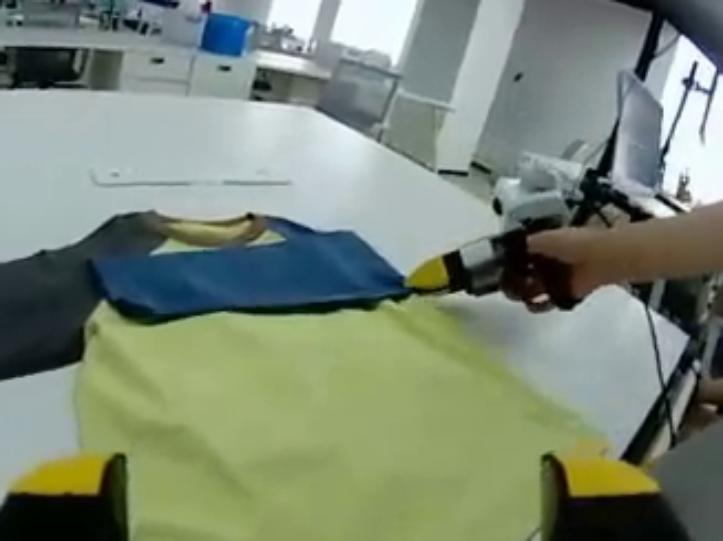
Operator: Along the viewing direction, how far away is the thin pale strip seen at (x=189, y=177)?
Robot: 606 mm.
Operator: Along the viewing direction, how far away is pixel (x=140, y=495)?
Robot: 202 mm.
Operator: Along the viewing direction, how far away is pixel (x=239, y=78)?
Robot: 2497 mm.
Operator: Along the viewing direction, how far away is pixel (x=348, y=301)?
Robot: 431 mm.
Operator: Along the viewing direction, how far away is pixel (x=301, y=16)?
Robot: 5731 mm.
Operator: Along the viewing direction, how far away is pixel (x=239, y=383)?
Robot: 299 mm.
